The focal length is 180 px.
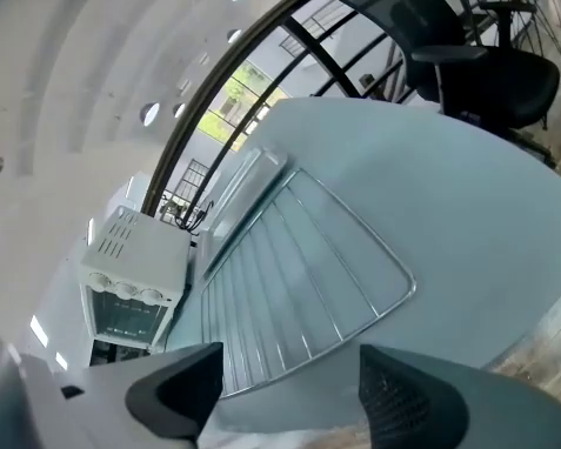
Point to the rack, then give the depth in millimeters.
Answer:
(300,276), 163 millimeters

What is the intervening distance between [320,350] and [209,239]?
381 mm

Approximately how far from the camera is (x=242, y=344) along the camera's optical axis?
17.5cm

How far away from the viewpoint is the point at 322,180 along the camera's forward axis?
0.666 ft

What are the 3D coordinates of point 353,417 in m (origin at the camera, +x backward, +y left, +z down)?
(-0.067, -0.047, 0.121)

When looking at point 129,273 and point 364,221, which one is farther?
point 129,273

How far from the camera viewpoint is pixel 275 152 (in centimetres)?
32.6

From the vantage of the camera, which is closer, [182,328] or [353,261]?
[353,261]

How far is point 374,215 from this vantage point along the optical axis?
13.5 centimetres

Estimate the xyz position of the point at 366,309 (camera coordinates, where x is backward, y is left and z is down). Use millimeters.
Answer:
(-104, -59, 57)

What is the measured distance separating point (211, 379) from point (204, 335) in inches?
9.83

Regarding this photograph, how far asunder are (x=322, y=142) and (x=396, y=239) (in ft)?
0.587

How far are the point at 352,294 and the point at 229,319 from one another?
178 millimetres

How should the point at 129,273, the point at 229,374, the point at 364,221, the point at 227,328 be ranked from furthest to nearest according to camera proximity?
the point at 129,273, the point at 227,328, the point at 229,374, the point at 364,221

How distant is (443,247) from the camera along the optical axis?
0.282ft

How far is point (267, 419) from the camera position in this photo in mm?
103

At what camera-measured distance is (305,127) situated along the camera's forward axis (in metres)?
0.306

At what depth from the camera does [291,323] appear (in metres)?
0.143
